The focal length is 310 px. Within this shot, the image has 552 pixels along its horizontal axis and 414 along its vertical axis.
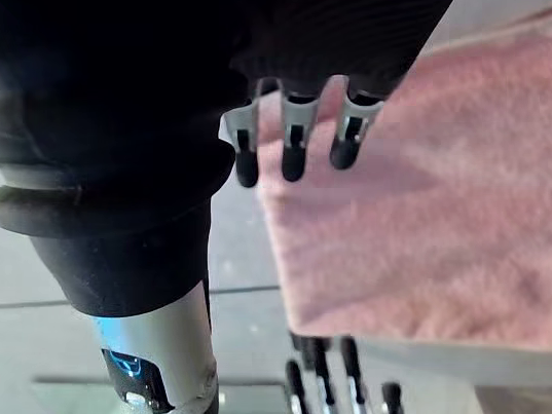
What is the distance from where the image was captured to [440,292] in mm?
354

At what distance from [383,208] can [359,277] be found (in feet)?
0.296

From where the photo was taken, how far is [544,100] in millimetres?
280

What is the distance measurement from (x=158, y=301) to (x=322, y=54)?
75mm

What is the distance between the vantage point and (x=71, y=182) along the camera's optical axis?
2.16 inches

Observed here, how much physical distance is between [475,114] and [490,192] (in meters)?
0.079

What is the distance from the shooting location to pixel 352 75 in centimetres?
9.2

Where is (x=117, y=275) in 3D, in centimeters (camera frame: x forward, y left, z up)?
(6.9, 3.5, -1.5)

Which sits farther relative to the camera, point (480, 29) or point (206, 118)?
point (480, 29)

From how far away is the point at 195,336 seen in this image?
95 millimetres

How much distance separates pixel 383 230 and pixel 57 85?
13.35 inches

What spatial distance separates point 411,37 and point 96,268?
8.9cm

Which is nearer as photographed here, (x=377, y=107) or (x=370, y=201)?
(x=377, y=107)

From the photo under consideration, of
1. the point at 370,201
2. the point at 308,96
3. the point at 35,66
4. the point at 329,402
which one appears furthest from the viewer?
the point at 370,201

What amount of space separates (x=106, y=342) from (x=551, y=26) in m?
0.394

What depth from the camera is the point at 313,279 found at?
38.4 cm

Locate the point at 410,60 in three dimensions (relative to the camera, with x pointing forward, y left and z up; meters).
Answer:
(0.084, -0.036, 0.039)

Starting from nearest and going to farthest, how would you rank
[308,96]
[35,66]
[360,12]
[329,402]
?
[35,66] → [360,12] → [308,96] → [329,402]

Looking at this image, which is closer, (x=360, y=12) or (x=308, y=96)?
(x=360, y=12)

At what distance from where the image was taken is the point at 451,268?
1.113ft

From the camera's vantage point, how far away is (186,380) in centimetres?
10.0

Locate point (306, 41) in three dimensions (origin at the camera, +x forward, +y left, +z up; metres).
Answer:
(0.073, -0.007, 0.038)

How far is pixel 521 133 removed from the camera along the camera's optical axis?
29.0cm
